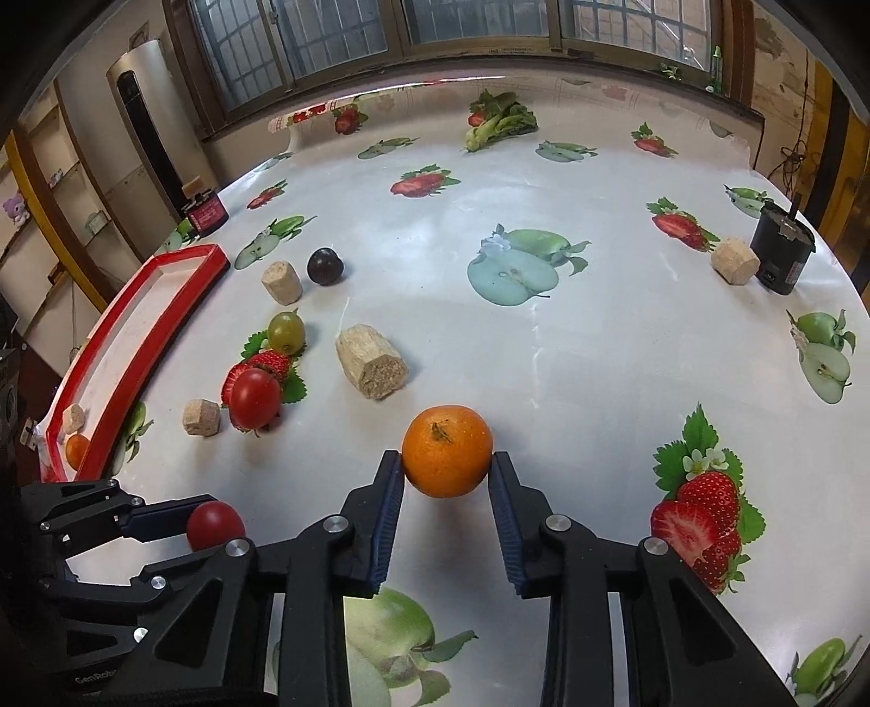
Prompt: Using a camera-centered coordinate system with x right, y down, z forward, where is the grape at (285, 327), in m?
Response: (-0.097, -0.029, 0.188)

